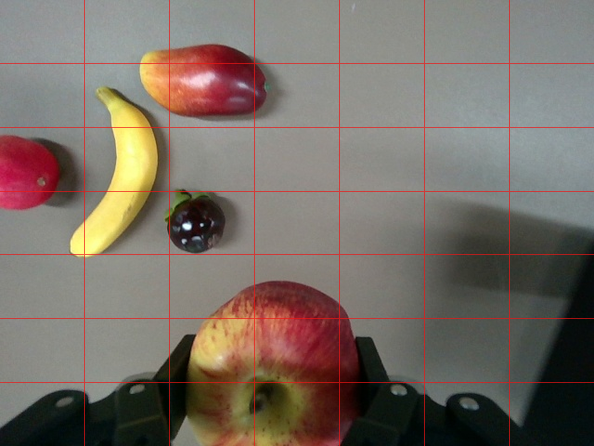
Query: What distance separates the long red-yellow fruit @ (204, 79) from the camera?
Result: From where the picture was taken, the long red-yellow fruit @ (204, 79) is about 31.6 centimetres away.
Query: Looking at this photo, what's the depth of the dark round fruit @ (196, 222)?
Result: Looking through the camera, the dark round fruit @ (196, 222) is about 36.3 centimetres away.
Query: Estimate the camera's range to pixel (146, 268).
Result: The estimated depth of pixel (146, 268) from the camera is 43.7 centimetres.
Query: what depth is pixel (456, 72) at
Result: The distance from the camera to pixel (456, 72) is 35.6 centimetres.
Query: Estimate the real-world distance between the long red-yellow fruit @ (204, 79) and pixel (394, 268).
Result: A straight line from the long red-yellow fruit @ (204, 79) to pixel (394, 268) would be 28.3 centimetres long.
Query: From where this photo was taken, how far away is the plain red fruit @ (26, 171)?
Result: The range from the camera to the plain red fruit @ (26, 171) is 35.4 centimetres.
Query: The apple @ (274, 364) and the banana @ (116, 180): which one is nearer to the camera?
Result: For the apple @ (274, 364) versus the banana @ (116, 180), closer to the camera is the apple.
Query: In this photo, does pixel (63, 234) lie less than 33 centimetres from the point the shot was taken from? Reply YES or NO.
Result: NO
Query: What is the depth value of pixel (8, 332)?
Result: Pixel (8, 332) sits 47.6 centimetres from the camera.
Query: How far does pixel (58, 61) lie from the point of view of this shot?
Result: The photo places pixel (58, 61) at a depth of 37.3 centimetres.
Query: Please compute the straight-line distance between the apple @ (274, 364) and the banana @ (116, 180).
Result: The distance from the apple @ (274, 364) to the banana @ (116, 180) is 32.0 centimetres.
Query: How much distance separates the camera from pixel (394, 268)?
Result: The camera depth at pixel (394, 268) is 41.9 centimetres.
